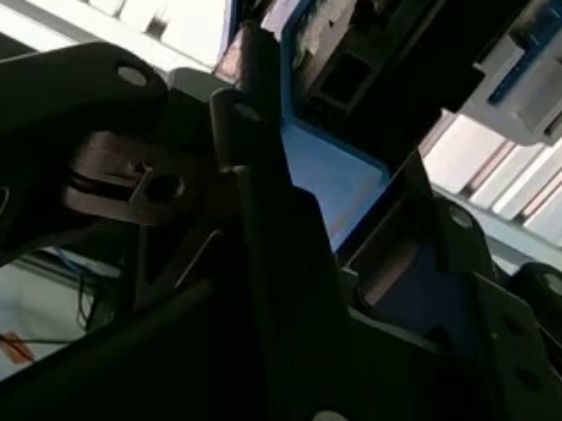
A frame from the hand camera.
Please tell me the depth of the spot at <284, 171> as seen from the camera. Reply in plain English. About 10.2 centimetres.
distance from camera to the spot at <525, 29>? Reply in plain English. The spot at <525, 29> sits about 33.4 centimetres away.
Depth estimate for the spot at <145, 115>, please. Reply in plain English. I'd estimate 10.5 centimetres.
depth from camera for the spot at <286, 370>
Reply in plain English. About 7.1 centimetres.
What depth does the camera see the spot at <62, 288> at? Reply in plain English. I'd estimate 137.4 centimetres.
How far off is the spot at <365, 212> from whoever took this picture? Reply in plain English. Roughly 13.6 centimetres from the viewpoint.
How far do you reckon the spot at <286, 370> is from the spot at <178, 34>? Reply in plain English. About 30.3 centimetres apart.
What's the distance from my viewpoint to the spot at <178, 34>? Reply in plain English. It's about 35.0 centimetres away.
